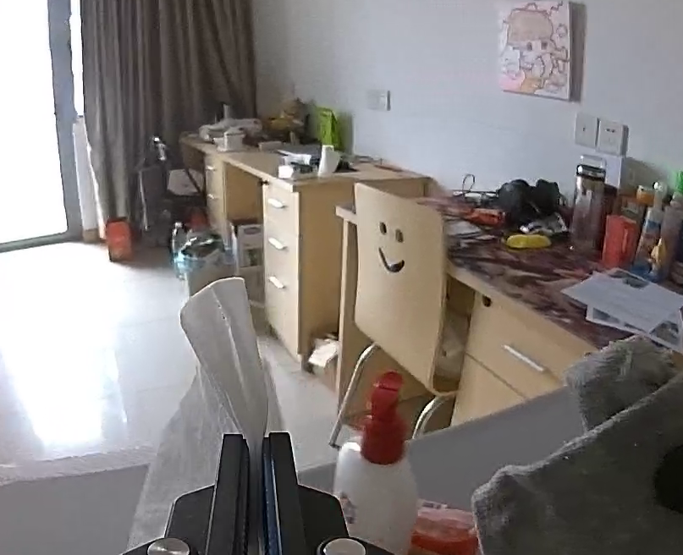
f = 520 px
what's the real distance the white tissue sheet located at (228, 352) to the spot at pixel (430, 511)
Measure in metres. 0.35
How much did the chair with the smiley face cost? The photo can't show that.
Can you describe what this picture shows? A gripper holds a thin white sheet in a room with wooden desks along a wall, a chair with a smiley face cut into its back, a white bottle with a red pump top, and a bright glass door beside a curtain.
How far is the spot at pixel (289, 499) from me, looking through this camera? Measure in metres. 0.09
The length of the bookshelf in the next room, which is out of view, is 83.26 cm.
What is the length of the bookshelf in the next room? 83.26 cm
